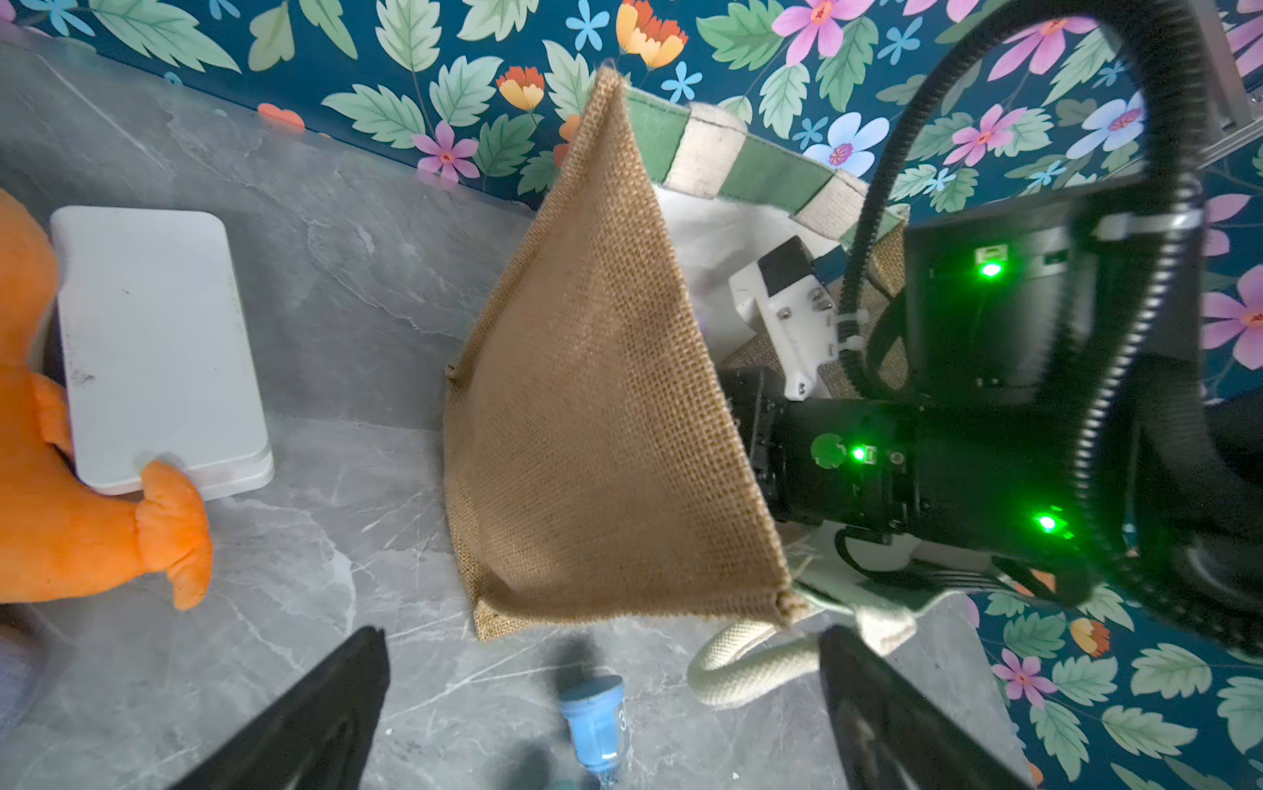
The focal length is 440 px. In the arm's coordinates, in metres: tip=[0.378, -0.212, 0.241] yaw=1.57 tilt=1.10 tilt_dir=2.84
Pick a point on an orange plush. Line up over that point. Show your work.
Orange plush: pixel (147, 536)
Where the gripper would land: (419, 671)
Offset right in the picture ≈ -0.133 m
Offset up in the picture ≈ 0.047 m
Picture right, in the arm's axes = (cos(yaw), sin(yaw)) = (cos(1.57), sin(1.57)) = (0.001, 1.000)
Picture up, in the arm's axes = (-sin(yaw), cos(yaw)) = (-1.000, 0.001)
Move = offset right × picture right + offset up × picture up = -0.133 × (0.001, 1.000) + 0.047 × (-1.000, 0.001) = (-0.047, -0.133) m
Goal = tip + move = (0.378, -0.212) + (-0.047, -0.133) = (0.331, -0.345) m
Distance to move = √((-0.047)² + (-0.133)²) = 0.141 m
Lined up before the move (within 0.02 m)? 0.141 ≥ 0.02, so no
